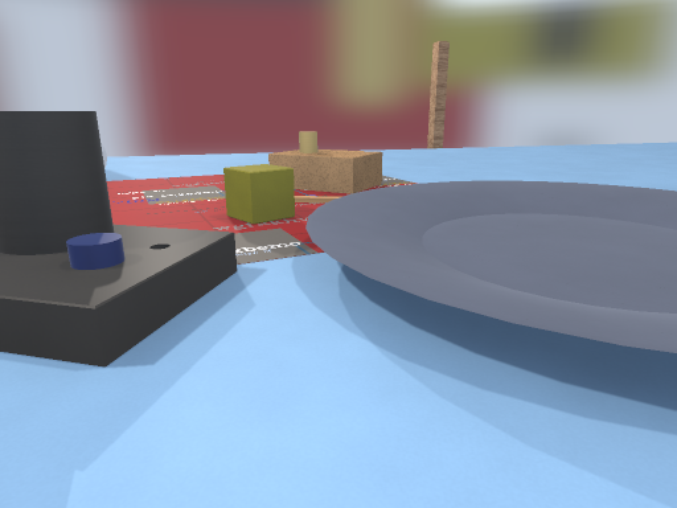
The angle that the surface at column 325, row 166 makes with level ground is 90°.
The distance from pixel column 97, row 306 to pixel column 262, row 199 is 6.3 in.
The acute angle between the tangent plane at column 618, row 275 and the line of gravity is 90°.
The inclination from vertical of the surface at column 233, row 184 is 0°.
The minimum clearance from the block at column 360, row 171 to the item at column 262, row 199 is 3.2 in.
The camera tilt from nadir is 73°.
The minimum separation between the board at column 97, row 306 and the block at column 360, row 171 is 7.6 in.
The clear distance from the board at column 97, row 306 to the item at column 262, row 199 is 3.0 in.
